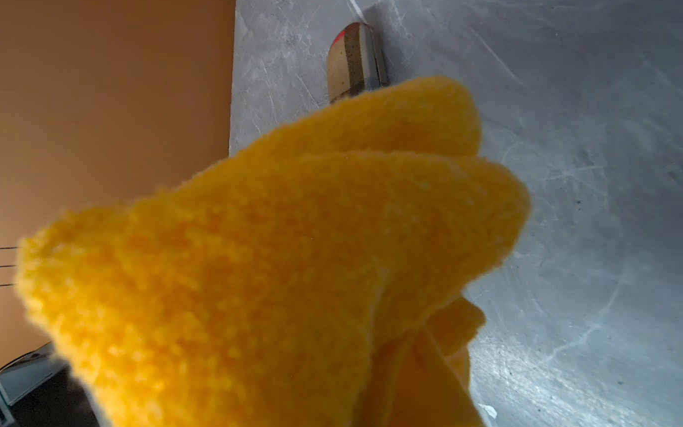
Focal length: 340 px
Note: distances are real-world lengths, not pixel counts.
> Please estimate how far point (203, 176) lies from point (470, 65). A rough figure will do.
28 cm
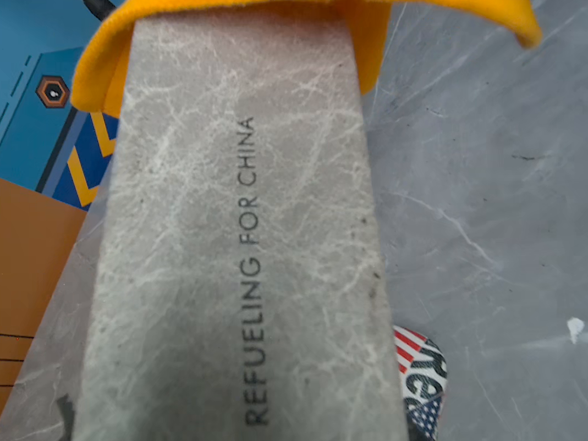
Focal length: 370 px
> Please estimate how far point (144, 216) lies from point (519, 297). A rough figure will do.
25 cm
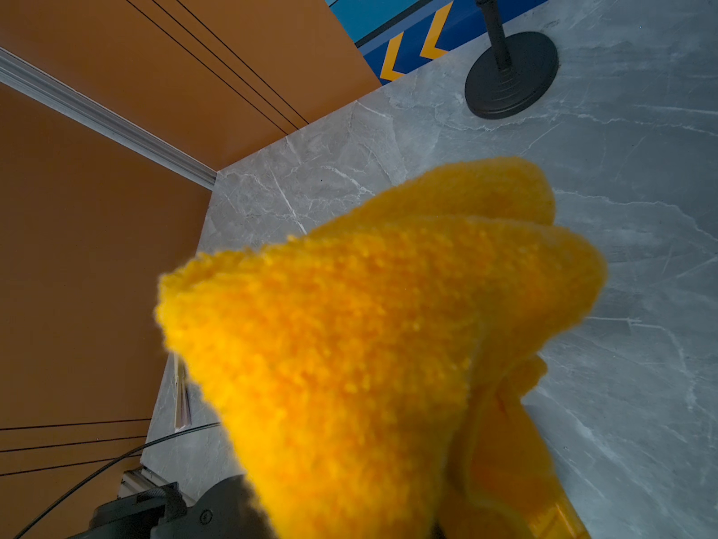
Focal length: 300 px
> Please estimate how far point (610, 24) lies from point (16, 114). A rough figure will do.
104 cm
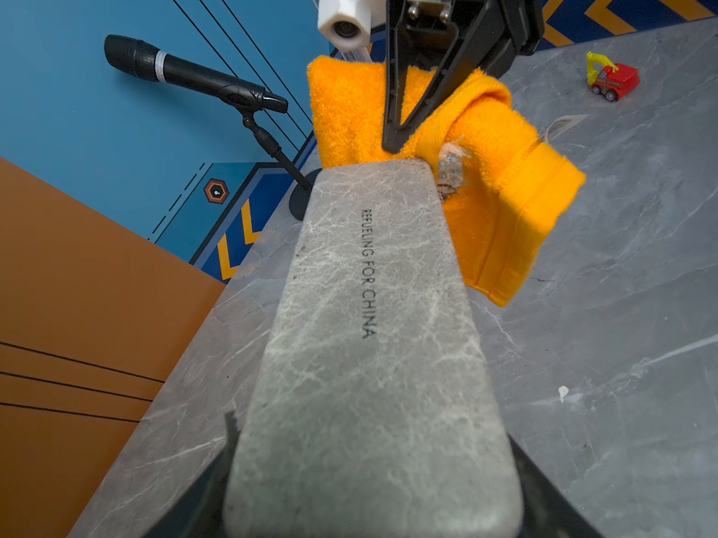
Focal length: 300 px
> Please estimate how far point (626, 302) lies from point (172, 446). A rough figure will do.
63 cm
